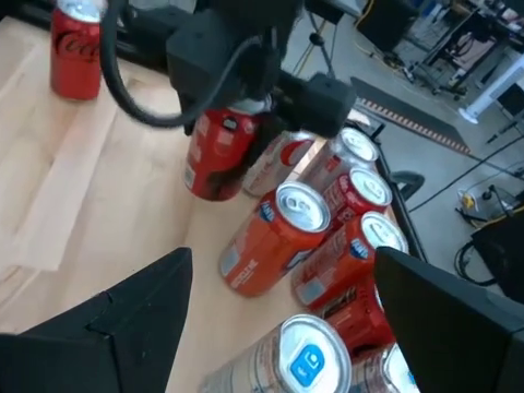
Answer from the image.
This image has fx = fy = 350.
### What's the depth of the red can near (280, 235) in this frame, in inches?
Roughly 11.6 inches from the viewpoint.

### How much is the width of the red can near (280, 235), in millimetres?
Maybe 60 millimetres.

